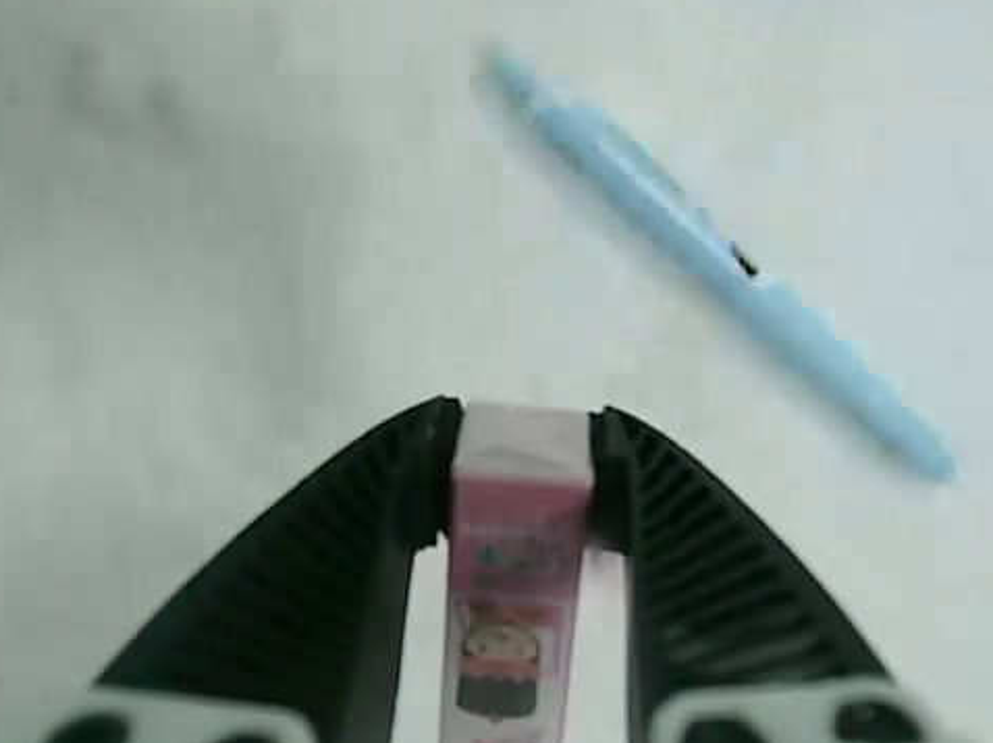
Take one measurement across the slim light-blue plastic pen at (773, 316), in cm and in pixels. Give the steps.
Actual size ≈ 15.4 cm
Opposite edges: (490, 48), (947, 480)
Size in the image = √((947 − 490)² + (480 − 48)²) = 629 px
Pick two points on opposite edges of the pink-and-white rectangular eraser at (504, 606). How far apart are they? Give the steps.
Actual size ≈ 1.7 cm
Opposite edges: (447, 603), (576, 611)
Size in the image = √((576 − 447)² + (611 − 603)²) = 129 px
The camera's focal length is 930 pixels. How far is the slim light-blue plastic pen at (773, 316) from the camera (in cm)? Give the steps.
Distance from the camera = focal length × actual size ÷ size in the image = 930 × 15.4 ÷ 629 = 22.8 cm
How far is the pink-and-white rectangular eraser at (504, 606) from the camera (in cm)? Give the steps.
Distance from the camera = focal length × actual size ÷ size in the image = 930 × 1.7 ÷ 129 = 12.3 cm
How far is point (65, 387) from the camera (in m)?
0.198
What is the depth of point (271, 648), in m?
0.087
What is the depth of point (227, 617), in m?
0.090
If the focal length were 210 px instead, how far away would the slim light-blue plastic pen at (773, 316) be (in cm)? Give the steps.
Distance from the camera = focal length × actual size ÷ size in the image = 210 × 15.4 ÷ 629 = 5.1 cm
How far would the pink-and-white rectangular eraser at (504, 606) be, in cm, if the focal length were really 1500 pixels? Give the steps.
Distance from the camera = focal length × actual size ÷ size in the image = 1500 × 1.7 ÷ 129 = 19.8 cm
